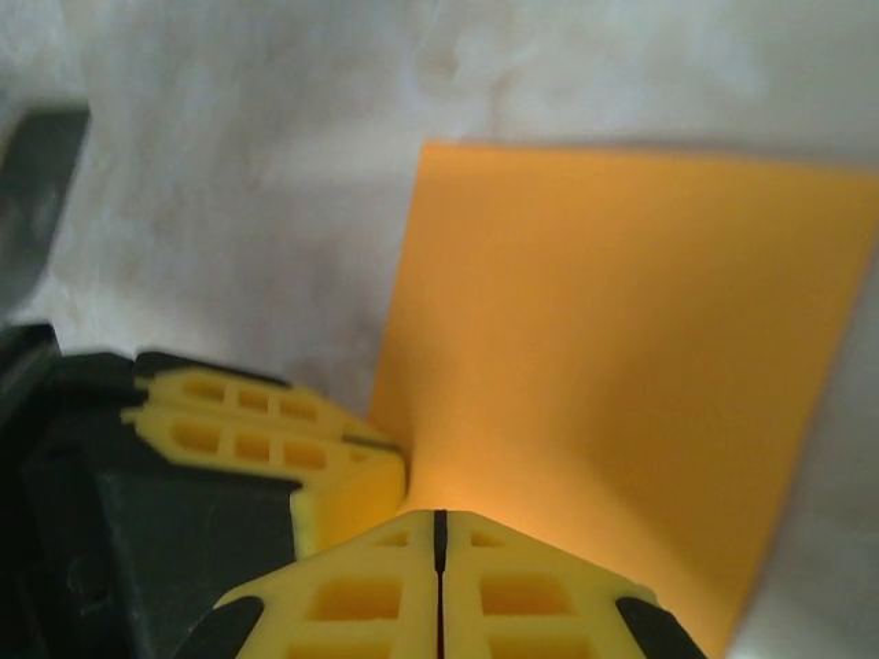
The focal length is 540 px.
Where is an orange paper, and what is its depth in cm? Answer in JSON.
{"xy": [618, 321], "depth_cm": 10.8}
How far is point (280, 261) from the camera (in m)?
0.18
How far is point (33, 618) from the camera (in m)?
0.10
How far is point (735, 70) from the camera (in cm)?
9.5
